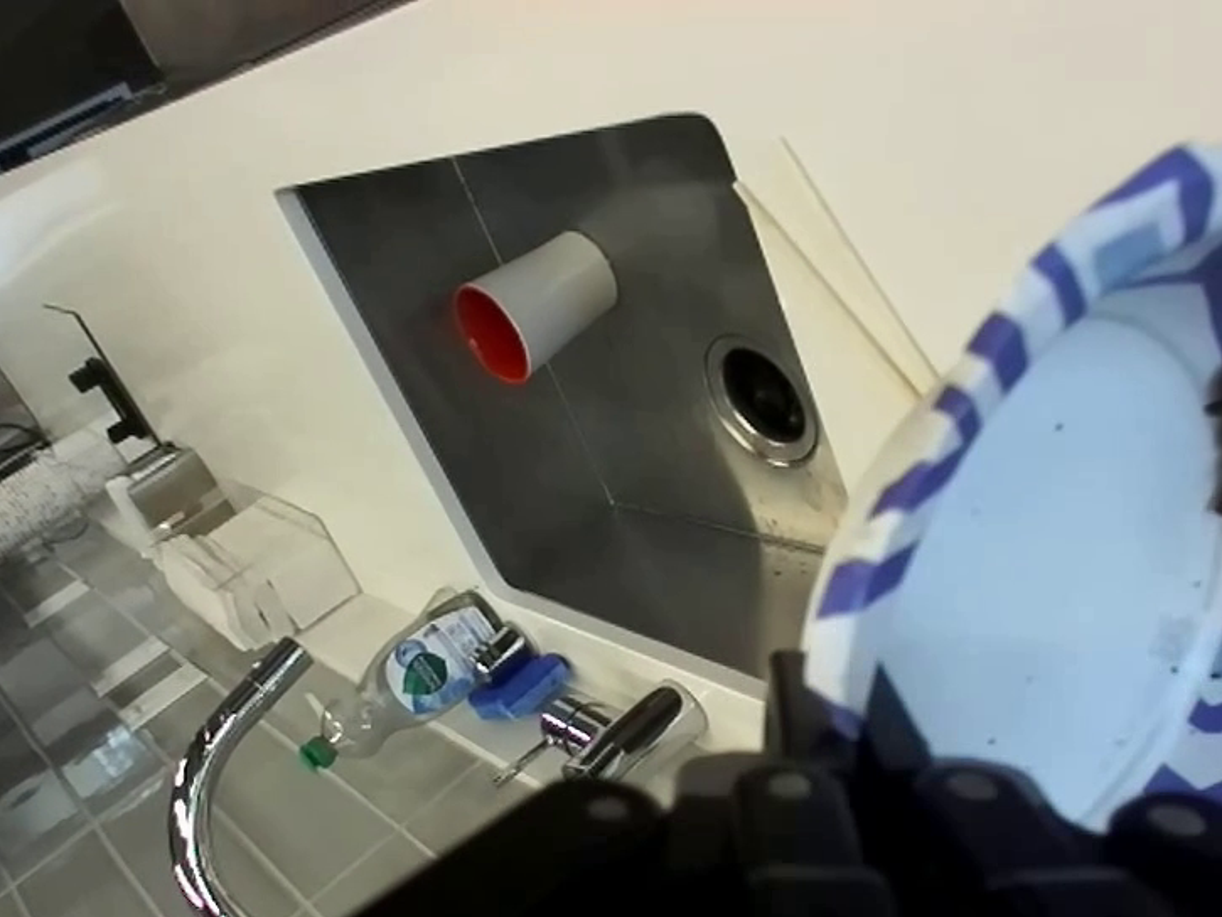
Operator: Camera-relative depth: does the red-lined cup move closer or farther to get to the plate @ <1040, 587>?
(1) closer
(2) farther
Robot: 1
Operator: I need to know whether the red-lined cup is narrow enough for fingers that open to 10cm. Is it?
(1) Yes
(2) No
Robot: 1
Operator: The plate @ <1040, 587>: which way does the red-lined cup have to move to get there, right or left?
(1) right
(2) left
Robot: 1
Operator: Taking the plate @ <1040, 587> as the starting point, is the red-lined cup up or down in the frame?
(1) down
(2) up
Robot: 2
